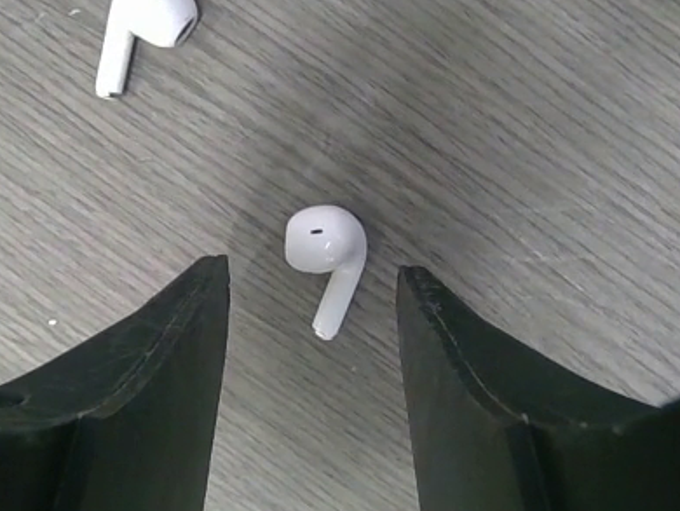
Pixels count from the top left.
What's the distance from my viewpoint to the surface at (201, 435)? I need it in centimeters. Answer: 12.2 cm
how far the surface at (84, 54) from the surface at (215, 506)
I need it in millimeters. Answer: 115 mm
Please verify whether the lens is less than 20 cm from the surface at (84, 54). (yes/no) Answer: yes
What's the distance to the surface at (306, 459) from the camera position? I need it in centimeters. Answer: 17.2 cm
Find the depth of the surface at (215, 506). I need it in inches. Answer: 6.9 in
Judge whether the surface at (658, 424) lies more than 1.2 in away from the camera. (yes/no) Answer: yes
